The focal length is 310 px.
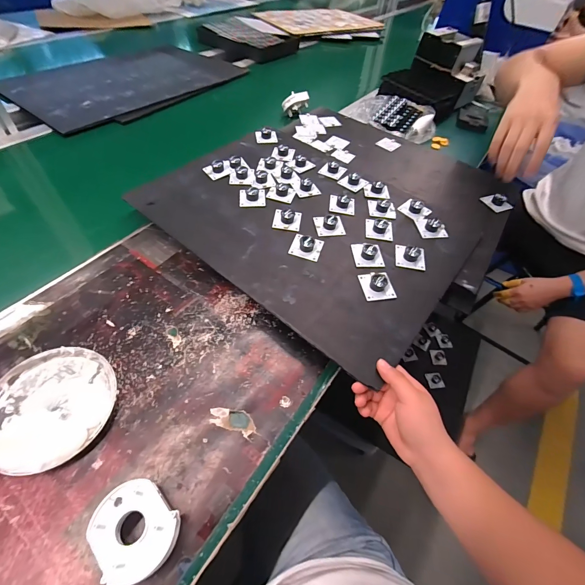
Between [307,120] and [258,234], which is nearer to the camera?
[258,234]

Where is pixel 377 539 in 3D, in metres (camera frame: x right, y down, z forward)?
(0.128, 0.371, 0.464)

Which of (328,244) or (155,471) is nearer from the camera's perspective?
(155,471)

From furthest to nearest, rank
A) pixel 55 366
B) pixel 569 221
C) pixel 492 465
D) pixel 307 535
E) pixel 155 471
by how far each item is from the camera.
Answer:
pixel 492 465 → pixel 569 221 → pixel 307 535 → pixel 55 366 → pixel 155 471

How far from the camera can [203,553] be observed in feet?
0.90

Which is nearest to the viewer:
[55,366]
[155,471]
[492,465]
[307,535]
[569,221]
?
[155,471]

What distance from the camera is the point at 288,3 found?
202.5 centimetres

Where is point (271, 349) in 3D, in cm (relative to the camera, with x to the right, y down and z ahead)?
(-2.8, 7.4, 39.7)

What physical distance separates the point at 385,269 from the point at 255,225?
20.9 centimetres

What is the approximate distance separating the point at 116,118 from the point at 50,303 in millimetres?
531

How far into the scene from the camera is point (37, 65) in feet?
3.55

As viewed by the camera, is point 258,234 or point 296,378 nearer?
point 296,378

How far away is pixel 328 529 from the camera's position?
44.4 centimetres

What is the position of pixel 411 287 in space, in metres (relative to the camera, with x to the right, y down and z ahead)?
(0.165, -0.006, 0.433)

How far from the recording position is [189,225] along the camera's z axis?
47.5 centimetres

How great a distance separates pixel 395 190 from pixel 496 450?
1.05 metres

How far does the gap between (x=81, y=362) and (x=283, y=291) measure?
258 millimetres

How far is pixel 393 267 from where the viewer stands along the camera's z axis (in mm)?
454

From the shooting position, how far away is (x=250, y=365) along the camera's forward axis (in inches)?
15.03

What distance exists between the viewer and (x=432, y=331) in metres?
0.98

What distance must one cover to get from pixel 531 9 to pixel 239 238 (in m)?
1.15

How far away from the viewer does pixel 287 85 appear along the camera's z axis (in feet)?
3.29

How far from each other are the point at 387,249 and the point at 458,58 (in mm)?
773
